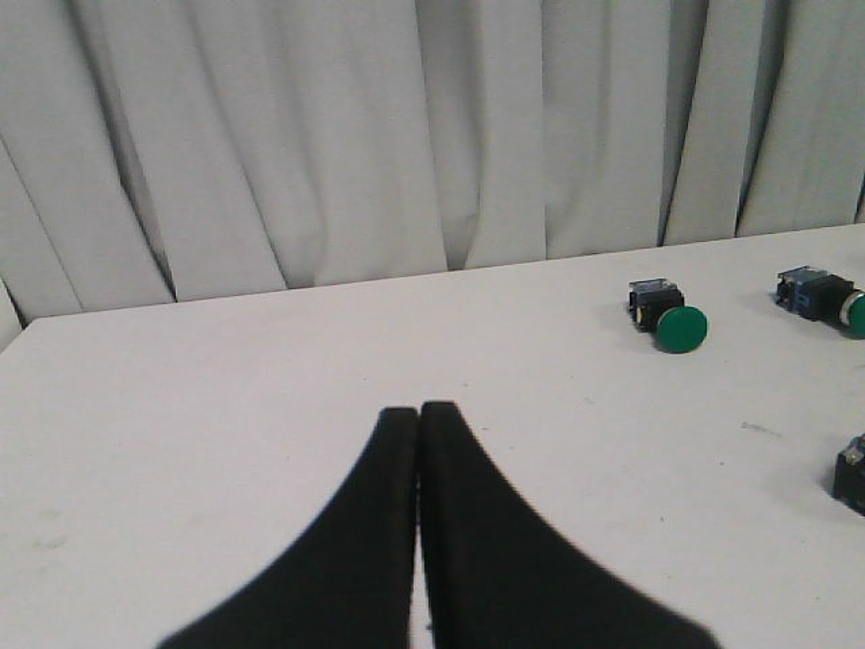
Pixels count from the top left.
<question>Quick check: width of the green button @ (x=683, y=325)? (in m)</question>
<answer>0.036</answer>
